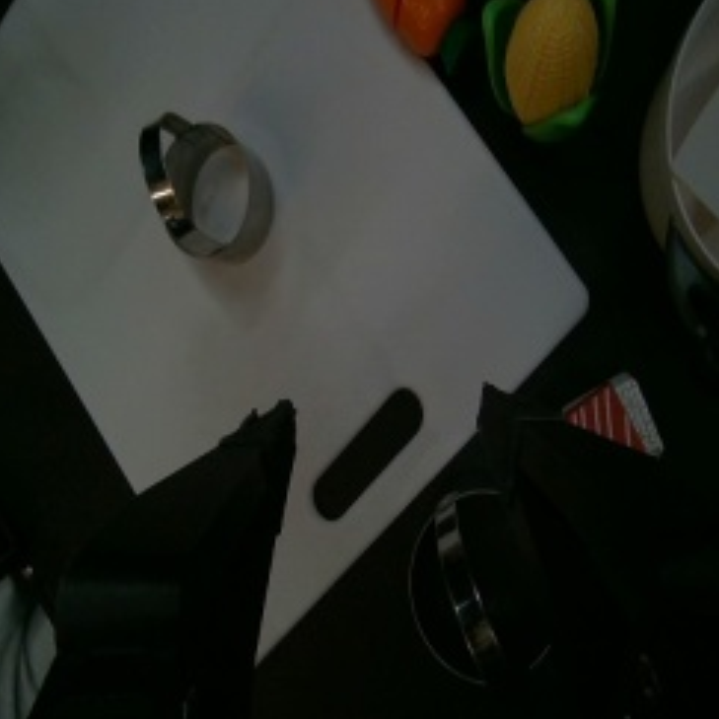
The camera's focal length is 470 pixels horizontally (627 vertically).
What's the camera's distance to the board near (341, 220)?
Options: 13.3 cm | 126.3 cm | 59.7 cm | 28.2 cm

28.2 cm

Which one's nearer, the point at (531, 276) or the point at (137, 107)?
Options: the point at (137, 107) | the point at (531, 276)

the point at (531, 276)

Can you tell if the point at (208, 241) is closer to the camera than the point at (13, 223)?
Options: No | Yes

Yes

What's the depth of the point at (22, 640) in this frame?
Options: 23.3 cm | 56.3 cm | 36.2 cm | 14.9 cm

36.2 cm

Is the point at (525, 125) more in the foreground than the point at (131, 613)?
Options: No | Yes

No

Calculate the distance from the point at (131, 613) to the board near (341, 220).
Options: 4.6 cm | 7.9 cm | 23.2 cm | 13.6 cm

23.2 cm

